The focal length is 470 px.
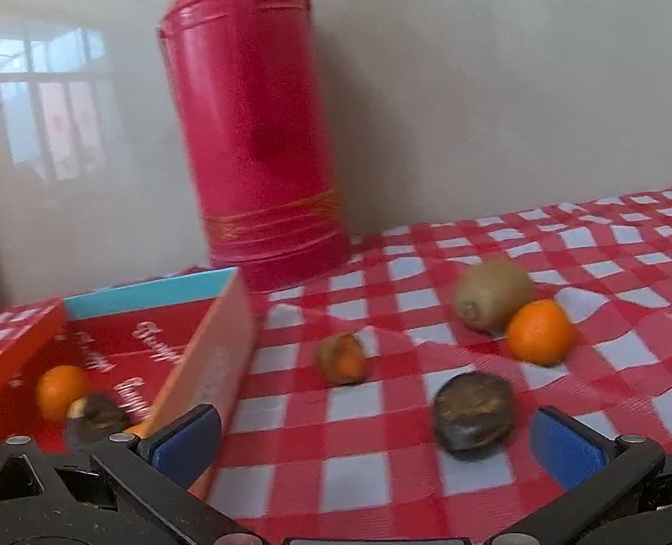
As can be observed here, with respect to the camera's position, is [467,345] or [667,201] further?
[667,201]

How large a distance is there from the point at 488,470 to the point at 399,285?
0.749ft

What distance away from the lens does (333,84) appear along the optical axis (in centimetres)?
52.9

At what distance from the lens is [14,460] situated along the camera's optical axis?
75 millimetres

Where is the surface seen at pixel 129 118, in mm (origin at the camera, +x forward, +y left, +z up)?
(548, 268, 200)

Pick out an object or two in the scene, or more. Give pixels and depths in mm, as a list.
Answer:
- open red cardboard box [176,326]: 357 mm
- brown-orange fruit [343,359]: 268 mm
- tall crimson thermos flask [251,112]: 380 mm
- fuzzy brown kiwi [492,293]: 281 mm

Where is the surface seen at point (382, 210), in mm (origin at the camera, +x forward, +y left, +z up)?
(574, -57, 76)

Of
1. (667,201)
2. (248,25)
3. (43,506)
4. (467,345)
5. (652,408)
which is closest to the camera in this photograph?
(43,506)

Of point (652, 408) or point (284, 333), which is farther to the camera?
point (284, 333)

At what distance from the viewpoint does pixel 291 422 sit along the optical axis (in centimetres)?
25.2

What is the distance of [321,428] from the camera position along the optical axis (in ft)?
0.793

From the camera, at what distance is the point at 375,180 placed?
0.563 meters

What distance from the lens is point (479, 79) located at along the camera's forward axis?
1.700ft

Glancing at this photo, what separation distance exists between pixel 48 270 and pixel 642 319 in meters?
0.726

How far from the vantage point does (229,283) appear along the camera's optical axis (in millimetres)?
311

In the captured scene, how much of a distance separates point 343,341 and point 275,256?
0.183 m

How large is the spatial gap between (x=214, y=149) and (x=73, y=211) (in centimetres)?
31.5

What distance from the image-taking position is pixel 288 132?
40.9cm
